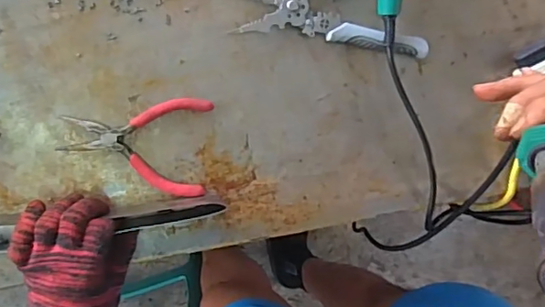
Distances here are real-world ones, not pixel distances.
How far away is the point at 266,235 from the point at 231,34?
0.208m

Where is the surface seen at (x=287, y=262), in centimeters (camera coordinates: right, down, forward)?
(2.5, 24.6, 124.4)

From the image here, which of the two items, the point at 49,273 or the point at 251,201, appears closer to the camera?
the point at 49,273

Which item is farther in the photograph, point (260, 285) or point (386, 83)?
point (260, 285)

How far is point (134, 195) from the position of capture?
0.513 m

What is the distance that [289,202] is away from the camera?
1.797 feet

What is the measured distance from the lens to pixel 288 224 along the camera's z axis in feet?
1.801

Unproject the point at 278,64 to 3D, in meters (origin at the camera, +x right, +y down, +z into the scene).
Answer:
(0.005, -0.090, 0.529)

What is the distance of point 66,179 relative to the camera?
0.498m

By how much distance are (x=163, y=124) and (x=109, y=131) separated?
0.055m

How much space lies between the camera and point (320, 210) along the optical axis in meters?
0.553

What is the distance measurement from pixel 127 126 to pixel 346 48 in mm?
234

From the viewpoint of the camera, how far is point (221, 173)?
0.529m

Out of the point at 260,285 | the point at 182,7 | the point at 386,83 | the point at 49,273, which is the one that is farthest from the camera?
the point at 260,285

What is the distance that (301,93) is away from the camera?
53.9 centimetres

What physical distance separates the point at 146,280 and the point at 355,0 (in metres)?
0.972

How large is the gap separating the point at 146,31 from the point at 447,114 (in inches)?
12.50

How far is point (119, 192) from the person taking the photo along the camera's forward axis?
509mm

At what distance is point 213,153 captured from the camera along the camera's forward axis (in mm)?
525

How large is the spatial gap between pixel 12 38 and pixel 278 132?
28.4 centimetres

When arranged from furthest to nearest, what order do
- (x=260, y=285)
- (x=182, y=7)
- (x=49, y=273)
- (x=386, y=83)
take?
(x=260, y=285), (x=386, y=83), (x=182, y=7), (x=49, y=273)

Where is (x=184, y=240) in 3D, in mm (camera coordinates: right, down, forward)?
(-91, 88, 529)

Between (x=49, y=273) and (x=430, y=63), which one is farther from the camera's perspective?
(x=430, y=63)
